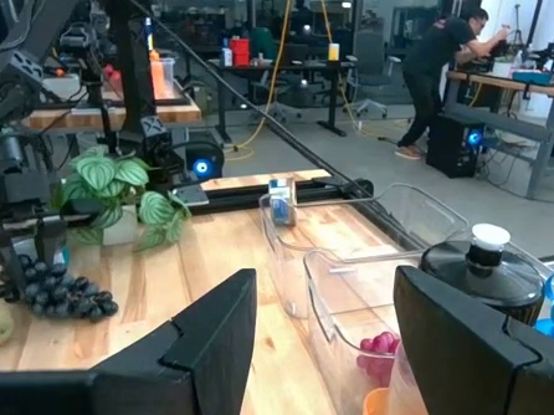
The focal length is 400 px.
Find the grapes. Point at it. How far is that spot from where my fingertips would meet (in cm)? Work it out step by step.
Where the fingertips would meet: pixel (334, 292), depth ≈ 10.9 cm
Grapes: pixel (56, 295), depth ≈ 47.0 cm
Ahead = object depth − fingertip depth = 47.0 − 10.9 = 36.1 cm
Right of the fingertips ≈ -29.1 cm
Down from the fingertips ≈ 6.6 cm
Straight-line distance = √(ahead² + right² + down²) = √(36.1² + (-29.1)² + 6.6²) = 46.8 cm
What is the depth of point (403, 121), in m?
5.100
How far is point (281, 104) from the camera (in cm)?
496.3
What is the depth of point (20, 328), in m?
0.477
